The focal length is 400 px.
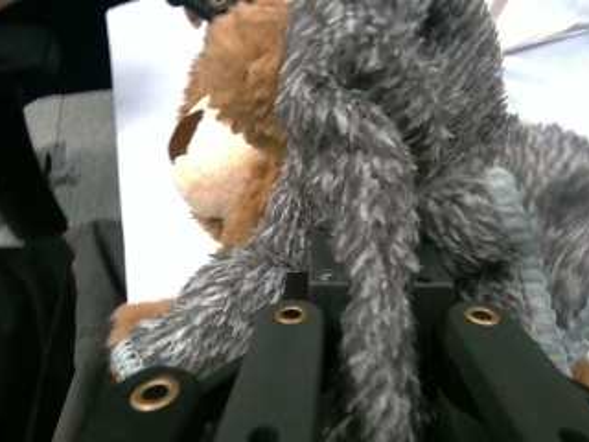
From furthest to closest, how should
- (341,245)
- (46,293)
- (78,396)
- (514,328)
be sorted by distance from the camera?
(46,293) > (78,396) > (341,245) > (514,328)

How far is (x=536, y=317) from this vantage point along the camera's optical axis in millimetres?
84

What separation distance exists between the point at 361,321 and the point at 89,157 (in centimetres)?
151.2

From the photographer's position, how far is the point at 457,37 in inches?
3.70

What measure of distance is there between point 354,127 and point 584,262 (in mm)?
63

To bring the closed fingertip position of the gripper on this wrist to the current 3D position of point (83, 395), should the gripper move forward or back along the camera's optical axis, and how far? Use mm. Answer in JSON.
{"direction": "forward", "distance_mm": 187}

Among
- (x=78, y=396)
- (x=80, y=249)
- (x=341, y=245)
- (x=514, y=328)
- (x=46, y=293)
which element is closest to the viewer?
(x=514, y=328)

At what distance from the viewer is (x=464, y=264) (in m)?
0.091

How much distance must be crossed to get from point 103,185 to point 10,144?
90.8 centimetres

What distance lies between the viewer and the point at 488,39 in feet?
0.338

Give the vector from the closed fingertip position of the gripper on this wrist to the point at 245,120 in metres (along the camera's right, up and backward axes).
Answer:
(-0.035, 0.044, -0.038)

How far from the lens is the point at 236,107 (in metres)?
0.148

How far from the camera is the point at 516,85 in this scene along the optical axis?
0.313 metres

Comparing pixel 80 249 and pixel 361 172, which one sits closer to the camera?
pixel 361 172

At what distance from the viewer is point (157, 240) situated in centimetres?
27.2

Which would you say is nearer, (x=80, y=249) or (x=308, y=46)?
(x=308, y=46)

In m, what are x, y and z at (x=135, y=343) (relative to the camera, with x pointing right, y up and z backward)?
(-0.035, -0.027, -0.092)

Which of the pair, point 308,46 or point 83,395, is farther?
point 83,395

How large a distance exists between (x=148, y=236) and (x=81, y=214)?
110.3cm

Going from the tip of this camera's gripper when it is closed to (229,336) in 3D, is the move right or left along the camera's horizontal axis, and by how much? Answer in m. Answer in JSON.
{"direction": "left", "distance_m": 0.032}

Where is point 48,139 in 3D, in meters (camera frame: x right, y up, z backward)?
(-0.870, 0.292, -1.483)

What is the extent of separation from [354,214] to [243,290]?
3.3 centimetres

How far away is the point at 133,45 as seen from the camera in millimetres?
428

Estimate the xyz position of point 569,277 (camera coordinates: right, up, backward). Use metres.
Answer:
(0.066, -0.013, -0.090)

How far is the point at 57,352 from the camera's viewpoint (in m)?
0.315

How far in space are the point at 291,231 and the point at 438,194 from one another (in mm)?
38

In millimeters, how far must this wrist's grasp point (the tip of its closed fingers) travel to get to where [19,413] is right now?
281
